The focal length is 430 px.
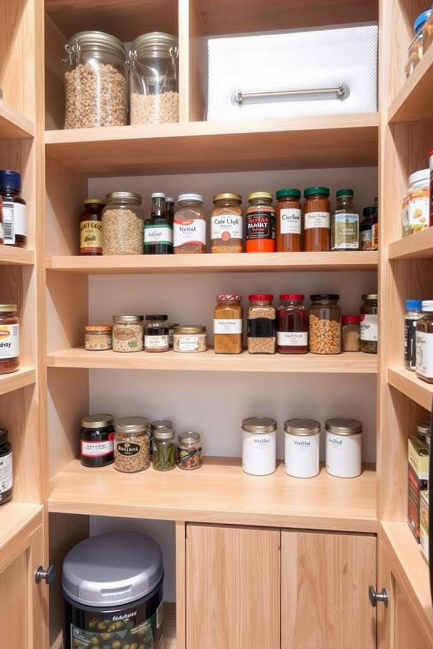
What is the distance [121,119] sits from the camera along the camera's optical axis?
3.62 ft

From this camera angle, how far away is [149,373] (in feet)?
4.56

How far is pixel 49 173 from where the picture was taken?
1.15 meters

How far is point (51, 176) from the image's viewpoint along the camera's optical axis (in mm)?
1165

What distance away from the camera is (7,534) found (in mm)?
921

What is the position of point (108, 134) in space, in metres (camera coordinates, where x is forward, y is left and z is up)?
(1.04, 0.26, 0.46)

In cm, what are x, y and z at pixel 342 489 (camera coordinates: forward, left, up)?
(112, -33, -43)

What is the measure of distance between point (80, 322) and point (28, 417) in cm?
38

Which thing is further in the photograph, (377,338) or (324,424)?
(324,424)

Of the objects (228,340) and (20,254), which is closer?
(20,254)

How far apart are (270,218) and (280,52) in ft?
1.25

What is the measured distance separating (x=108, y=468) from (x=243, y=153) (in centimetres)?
98

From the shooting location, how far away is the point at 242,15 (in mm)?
1176

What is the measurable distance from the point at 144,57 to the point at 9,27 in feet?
1.04

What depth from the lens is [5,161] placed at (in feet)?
3.40

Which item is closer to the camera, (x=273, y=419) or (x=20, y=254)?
(x=20, y=254)

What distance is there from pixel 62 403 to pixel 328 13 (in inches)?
52.2

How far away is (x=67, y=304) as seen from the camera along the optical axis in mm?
1267

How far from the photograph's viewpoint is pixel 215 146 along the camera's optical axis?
1.08m

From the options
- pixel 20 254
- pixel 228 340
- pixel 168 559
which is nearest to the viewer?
pixel 20 254

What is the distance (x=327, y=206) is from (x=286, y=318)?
1.00ft

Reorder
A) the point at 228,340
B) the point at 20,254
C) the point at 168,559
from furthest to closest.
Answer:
the point at 168,559 > the point at 228,340 > the point at 20,254

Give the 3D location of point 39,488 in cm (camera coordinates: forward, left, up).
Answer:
(106, 44, -40)
